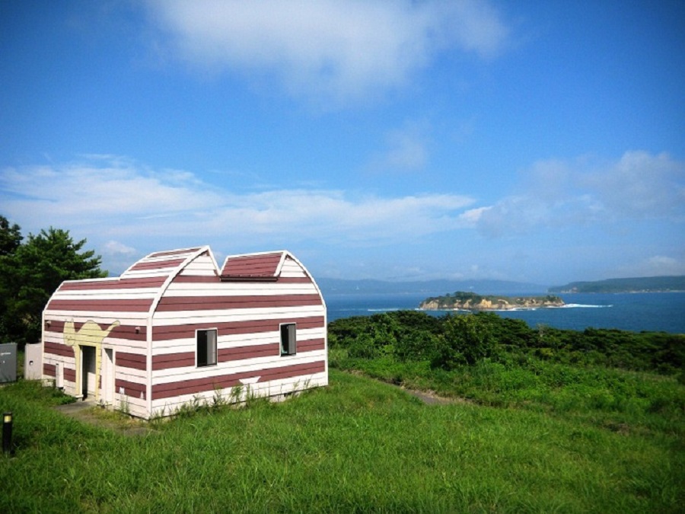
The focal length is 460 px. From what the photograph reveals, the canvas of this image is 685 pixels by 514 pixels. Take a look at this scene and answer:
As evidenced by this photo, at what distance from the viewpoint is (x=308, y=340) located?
16531 millimetres

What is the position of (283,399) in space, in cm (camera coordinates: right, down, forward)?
(-196, 474, 1540)

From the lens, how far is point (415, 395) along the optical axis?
16984mm

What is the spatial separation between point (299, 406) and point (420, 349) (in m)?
11.0

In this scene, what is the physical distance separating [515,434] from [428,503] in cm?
501

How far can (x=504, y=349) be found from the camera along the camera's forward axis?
2281cm

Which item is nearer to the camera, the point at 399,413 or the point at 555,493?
the point at 555,493

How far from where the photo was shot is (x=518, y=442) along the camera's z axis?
9.92 m

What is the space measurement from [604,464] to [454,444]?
2818mm

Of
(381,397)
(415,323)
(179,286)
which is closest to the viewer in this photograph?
(179,286)

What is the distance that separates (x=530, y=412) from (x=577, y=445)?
12.2 feet

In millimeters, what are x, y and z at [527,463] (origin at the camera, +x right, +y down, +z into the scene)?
(3528, 3943, 8844)

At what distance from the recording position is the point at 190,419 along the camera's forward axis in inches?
479

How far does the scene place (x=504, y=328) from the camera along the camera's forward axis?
29.0 m

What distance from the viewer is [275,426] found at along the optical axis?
10.6 metres

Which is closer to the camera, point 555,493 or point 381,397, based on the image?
point 555,493

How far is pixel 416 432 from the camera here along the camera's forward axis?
10.5 metres

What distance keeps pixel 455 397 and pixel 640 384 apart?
610cm

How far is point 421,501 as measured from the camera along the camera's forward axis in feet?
21.4

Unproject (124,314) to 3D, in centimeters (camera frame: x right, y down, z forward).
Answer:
(-620, 165, 1316)

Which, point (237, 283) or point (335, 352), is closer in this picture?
point (237, 283)

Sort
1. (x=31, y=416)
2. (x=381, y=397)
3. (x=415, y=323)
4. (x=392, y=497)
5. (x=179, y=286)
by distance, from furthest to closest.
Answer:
1. (x=415, y=323)
2. (x=381, y=397)
3. (x=179, y=286)
4. (x=31, y=416)
5. (x=392, y=497)

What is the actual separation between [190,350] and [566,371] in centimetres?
1366
